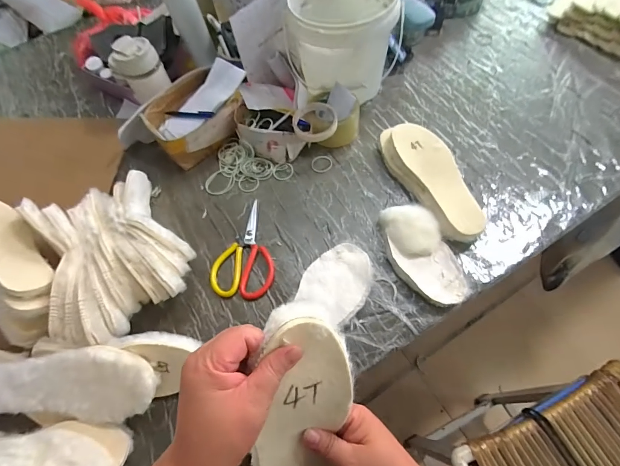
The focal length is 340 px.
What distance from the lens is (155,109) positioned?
709mm

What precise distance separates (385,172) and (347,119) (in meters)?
0.133

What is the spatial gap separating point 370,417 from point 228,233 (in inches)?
16.57

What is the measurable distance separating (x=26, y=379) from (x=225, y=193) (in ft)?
1.375

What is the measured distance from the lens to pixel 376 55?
668mm

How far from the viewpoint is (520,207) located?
23.95 inches

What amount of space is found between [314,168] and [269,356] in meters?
0.489

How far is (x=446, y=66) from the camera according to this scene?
2.632 ft

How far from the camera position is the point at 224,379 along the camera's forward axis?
246mm

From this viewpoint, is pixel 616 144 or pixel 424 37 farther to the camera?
pixel 424 37

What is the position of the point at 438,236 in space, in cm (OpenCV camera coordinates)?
(21.3, 0.5, 56.7)

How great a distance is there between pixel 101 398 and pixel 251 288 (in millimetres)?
251

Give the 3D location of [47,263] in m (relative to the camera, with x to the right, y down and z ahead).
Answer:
(-0.434, 0.050, 0.568)

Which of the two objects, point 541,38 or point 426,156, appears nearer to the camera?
point 426,156

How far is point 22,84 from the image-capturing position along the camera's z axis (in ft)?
2.867

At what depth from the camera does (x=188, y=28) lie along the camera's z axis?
0.759m

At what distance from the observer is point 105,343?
492mm

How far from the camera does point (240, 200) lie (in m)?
0.675

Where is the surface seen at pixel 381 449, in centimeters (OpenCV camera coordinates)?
(6.4, 19.2, 30.5)

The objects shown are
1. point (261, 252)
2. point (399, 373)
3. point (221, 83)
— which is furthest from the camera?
point (399, 373)

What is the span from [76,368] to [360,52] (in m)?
0.674

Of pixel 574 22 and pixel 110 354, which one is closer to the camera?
pixel 110 354

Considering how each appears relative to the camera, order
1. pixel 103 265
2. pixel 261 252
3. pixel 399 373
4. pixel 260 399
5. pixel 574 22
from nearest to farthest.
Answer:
pixel 260 399
pixel 103 265
pixel 261 252
pixel 574 22
pixel 399 373
